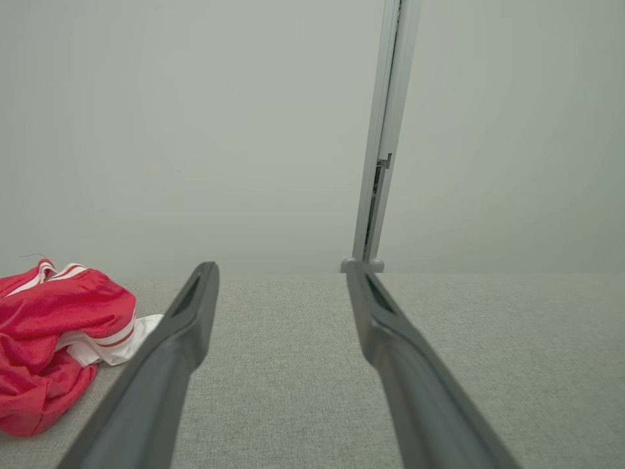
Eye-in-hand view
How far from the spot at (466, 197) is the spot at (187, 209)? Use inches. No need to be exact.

approx. 26 in

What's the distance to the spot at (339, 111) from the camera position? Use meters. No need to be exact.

approx. 0.70 m

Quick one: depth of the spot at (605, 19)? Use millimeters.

approx. 709 mm

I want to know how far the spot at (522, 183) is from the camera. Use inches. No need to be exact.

approx. 32 in

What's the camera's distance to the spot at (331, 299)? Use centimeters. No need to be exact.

approx. 40 cm

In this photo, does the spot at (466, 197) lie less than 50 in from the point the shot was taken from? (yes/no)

yes

